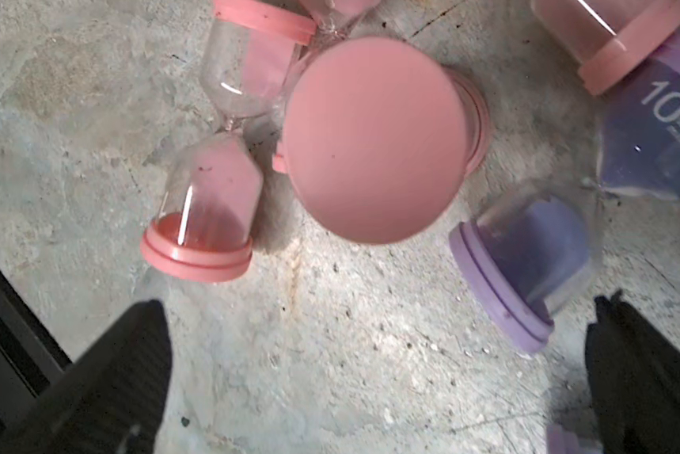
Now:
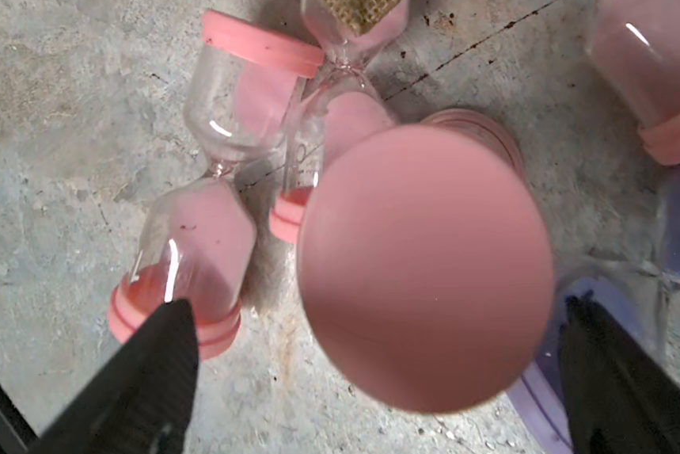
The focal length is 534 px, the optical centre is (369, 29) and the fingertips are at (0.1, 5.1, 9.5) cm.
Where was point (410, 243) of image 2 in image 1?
[364, 120]
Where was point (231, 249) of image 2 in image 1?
[241, 189]
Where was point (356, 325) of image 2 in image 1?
[327, 190]
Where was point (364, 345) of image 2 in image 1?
[334, 203]
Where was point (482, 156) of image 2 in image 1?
[424, 60]
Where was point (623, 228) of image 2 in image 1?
[574, 160]
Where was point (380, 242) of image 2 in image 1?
[342, 128]
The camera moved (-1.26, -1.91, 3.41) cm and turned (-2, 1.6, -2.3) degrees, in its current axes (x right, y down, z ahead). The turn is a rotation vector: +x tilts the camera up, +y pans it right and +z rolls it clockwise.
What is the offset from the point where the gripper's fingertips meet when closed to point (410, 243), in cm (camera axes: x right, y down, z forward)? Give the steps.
Match in image 1: (364, 120)
Lens distortion: small
With the camera's turn undone = (364, 120) rotated by (2, -1.6, 2.3) degrees = (346, 100)
Disparity in y = 100 - 243 = -143 px
Pixels from centre = 100 - 29 = 71 px
Depth = (focal length * move down - pixels from centre * move ahead) / disparity = (534 * (-1.91) - 71 * 3.41) / (-143) = (-1019.94 - 242.11) / (-143) = -1262.05 / (-143) = 8.8 cm
Right of the camera ~ 0.7 cm
Down from the camera ~ 3.3 cm
Offset = (right, down, depth) - fingertips = (0.7, 3.3, 8.8) - (0.1, 5.1, 9.5) = (0.6, -1.8, -0.7) cm
Would closing now pinch that exact spot? no
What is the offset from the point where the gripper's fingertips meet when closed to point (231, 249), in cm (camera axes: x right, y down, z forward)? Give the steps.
Match in image 1: (241, 189)
Lens distortion: small
With the camera's turn undone = (241, 189) rotated by (2, -1.6, 2.3) degrees = (220, 164)
Disparity in y = 164 - 249 = -85 px
Pixels from centre = 164 - 29 = 135 px
Depth = (focal length * move down - pixels from centre * move ahead) / disparity = (534 * (-1.91) - 135 * 3.41) / (-85) = (-1019.94 - 460.35) / (-85) = -1480.29 / (-85) = 17.4 cm
Right of the camera ~ -4.5 cm
Down from the camera ~ 6.7 cm
Offset = (right, down, depth) - fingertips = (-4.5, 6.7, 17.4) - (0.1, 5.1, 9.5) = (-4.6, 1.6, 7.9) cm
Would closing now pinch that exact spot? no
